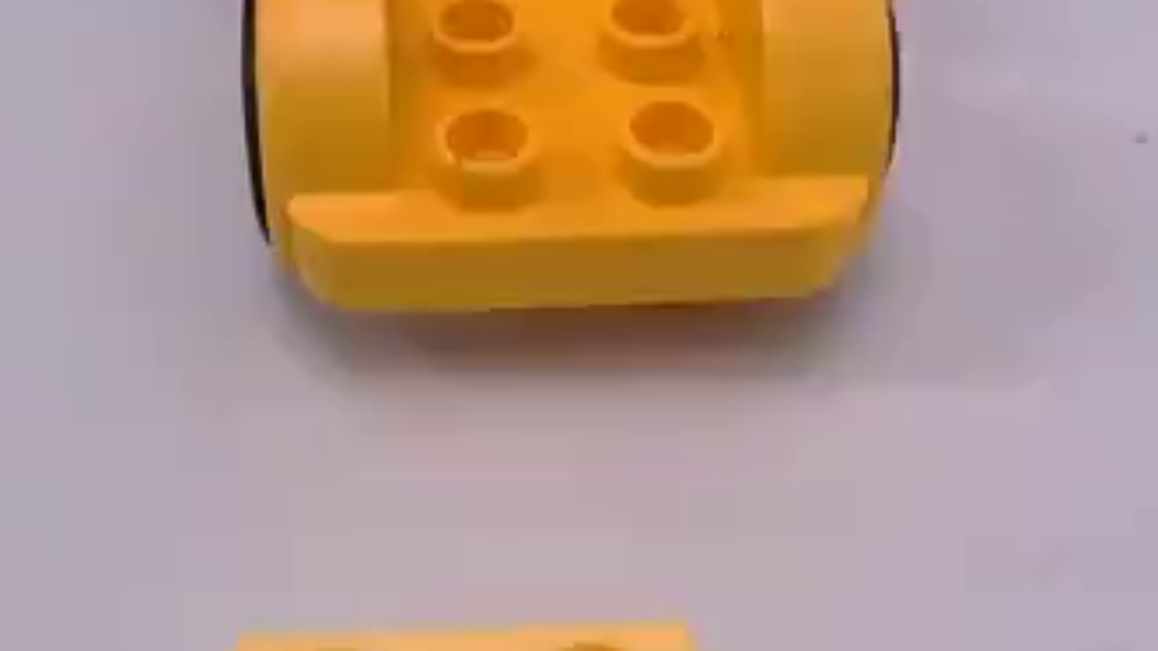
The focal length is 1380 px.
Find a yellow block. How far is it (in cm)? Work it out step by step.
Location: (613, 103)
Edge pixels: (261, 103), (890, 93)
Span in the image = √((890 - 261)² + (103 - 93)²) = 629 px
True span ≈ 5.5 cm
Depth = focal length × true span / span in the image = 1380 × 5.5 / 629 = 12.1 cm
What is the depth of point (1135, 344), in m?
0.135
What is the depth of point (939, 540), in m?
0.122
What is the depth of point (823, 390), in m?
0.132
